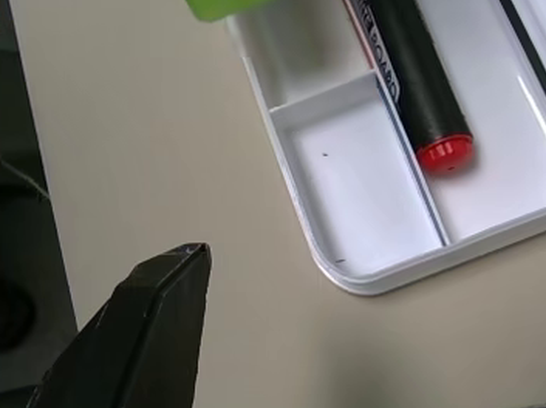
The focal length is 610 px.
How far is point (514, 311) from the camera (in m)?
0.184
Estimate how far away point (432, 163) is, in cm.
18.3
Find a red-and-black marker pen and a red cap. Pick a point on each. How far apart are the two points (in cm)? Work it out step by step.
Red-and-black marker pen: pixel (415, 76), depth ≈ 18.7 cm
Red cap: pixel (449, 153), depth ≈ 18.0 cm
Offset in the image plane ≈ 2.6 cm
Depth offset = 18.7 − 18.0 = 0.7 cm
Total distance = √(offset in the image plane² + depth offset²) = √(2.6² + 0.7²) = 2.7 cm
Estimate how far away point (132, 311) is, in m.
0.098
